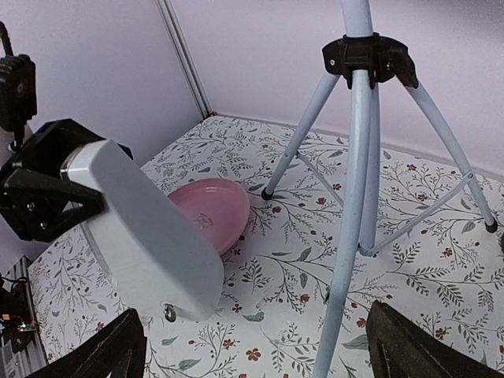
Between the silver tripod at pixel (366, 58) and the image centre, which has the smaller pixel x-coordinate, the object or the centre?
The centre.
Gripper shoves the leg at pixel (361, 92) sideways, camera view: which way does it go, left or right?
Right.
